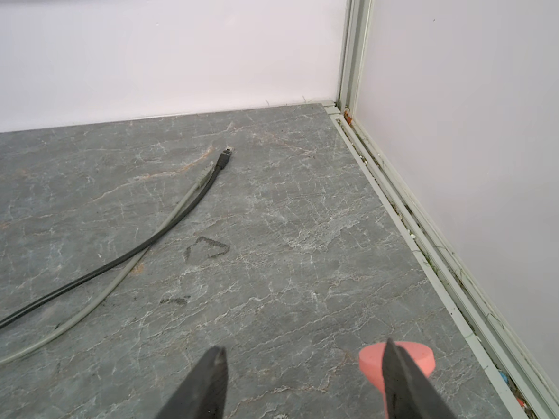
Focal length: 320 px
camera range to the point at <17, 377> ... 294 millimetres
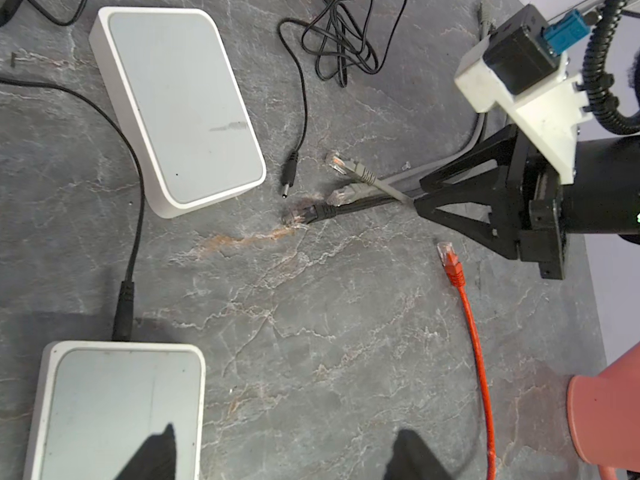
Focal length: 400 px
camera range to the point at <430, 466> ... 83 millimetres
